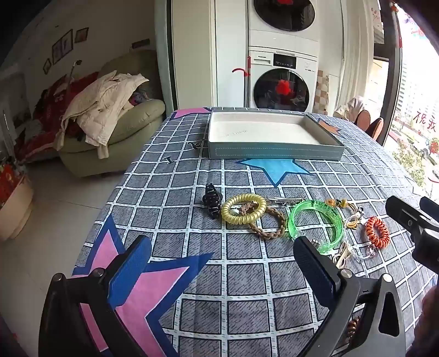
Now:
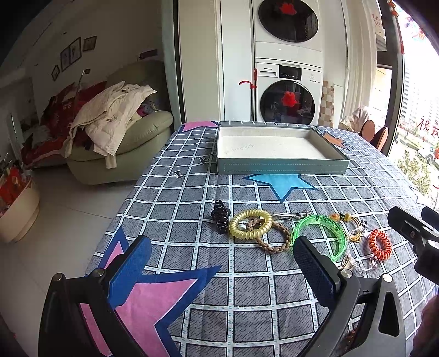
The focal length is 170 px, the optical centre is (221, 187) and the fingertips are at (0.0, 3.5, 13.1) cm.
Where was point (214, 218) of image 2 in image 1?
[206, 203]
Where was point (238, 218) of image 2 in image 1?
[230, 203]
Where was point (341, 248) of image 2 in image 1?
[338, 235]
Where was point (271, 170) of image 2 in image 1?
[264, 155]
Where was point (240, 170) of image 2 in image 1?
[233, 154]
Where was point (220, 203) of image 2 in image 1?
[211, 187]
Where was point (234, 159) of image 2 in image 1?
[226, 143]
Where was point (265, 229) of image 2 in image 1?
[259, 214]
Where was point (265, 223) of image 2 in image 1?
[259, 207]
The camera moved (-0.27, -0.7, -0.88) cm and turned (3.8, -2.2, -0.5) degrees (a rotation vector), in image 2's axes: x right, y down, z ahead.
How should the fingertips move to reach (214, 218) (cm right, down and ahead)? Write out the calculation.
Same point in image 1: (206, 203)
Lens distortion: small
With the camera's turn undone = (206, 203) rotated by (-3.8, 2.2, 0.5) degrees = (212, 214)
Shift in y = 214 - 218 = -4 px, too small to triangulate
Depth by eye ≈ 23.1 cm
Right of the camera = (x - centre x) · depth / focal length = (214 - 221) · 23.1 / 170 = -1.0 cm
Down from the camera = (y - centre y) · depth / focal length = (218 - 187) · 23.1 / 170 = 4.2 cm
From the fingertips = (right, down, depth) - fingertips = (-1.0, 4.2, 23.1) - (0.0, 3.5, 13.1) = (-1.0, 0.7, 10.0) cm
Between the fingers? no
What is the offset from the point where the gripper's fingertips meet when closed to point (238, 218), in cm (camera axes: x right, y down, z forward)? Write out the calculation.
Same point in image 1: (230, 203)
Lens distortion: small
With the camera's turn undone = (230, 203) rotated by (-3.8, 2.2, 0.5) degrees = (236, 215)
Shift in y = 215 - 218 = -3 px, too small to triangulate
Depth by eye ≈ 22.4 cm
Right of the camera = (x - centre x) · depth / focal length = (238 - 221) · 22.4 / 170 = 2.2 cm
Down from the camera = (y - centre y) · depth / focal length = (218 - 187) · 22.4 / 170 = 4.1 cm
From the fingertips = (right, down, depth) - fingertips = (2.2, 4.1, 22.4) - (0.0, 3.5, 13.1) = (2.2, 0.6, 9.3) cm
Between the fingers? no
